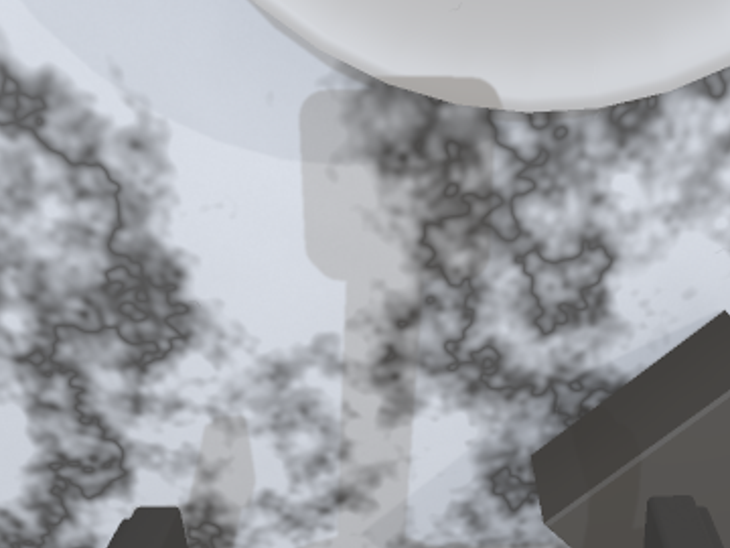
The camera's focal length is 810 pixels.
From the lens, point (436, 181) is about 171 millimetres away.
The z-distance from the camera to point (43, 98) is 170 millimetres.
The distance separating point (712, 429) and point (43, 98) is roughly 151 millimetres.
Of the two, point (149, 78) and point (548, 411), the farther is point (548, 411).
